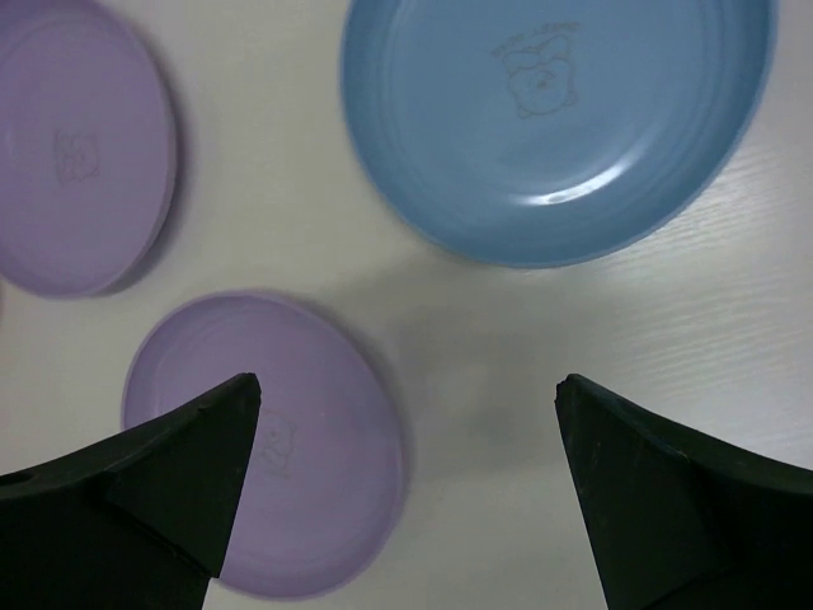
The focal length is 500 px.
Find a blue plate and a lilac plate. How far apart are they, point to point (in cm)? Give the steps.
Blue plate: pixel (535, 132), depth ≈ 25.9 cm
Lilac plate: pixel (323, 492), depth ≈ 32.4 cm
Offset across the image ≈ 24.4 cm
Depth offset = 32.4 − 25.9 = 6.5 cm
Total distance = √(offset across the image² + depth offset²) = √(24.4² + 6.5²) = 25.3 cm
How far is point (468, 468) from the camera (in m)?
0.295
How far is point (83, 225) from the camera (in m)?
0.349
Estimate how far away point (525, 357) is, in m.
0.278
